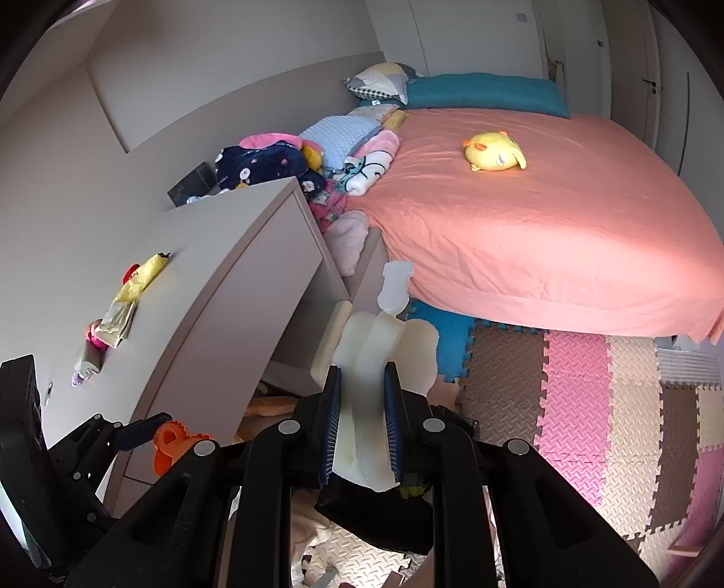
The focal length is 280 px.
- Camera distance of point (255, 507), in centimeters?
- Roughly 4.4 cm.
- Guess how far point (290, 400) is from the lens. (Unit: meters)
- Roughly 0.799 m.
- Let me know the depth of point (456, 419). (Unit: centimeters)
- Roughly 59.4 cm.
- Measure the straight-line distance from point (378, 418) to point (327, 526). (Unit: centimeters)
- Roughly 77.2 cm.
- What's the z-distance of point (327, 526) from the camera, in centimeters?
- Roughly 59.7 cm.
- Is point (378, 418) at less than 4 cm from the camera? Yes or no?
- No.
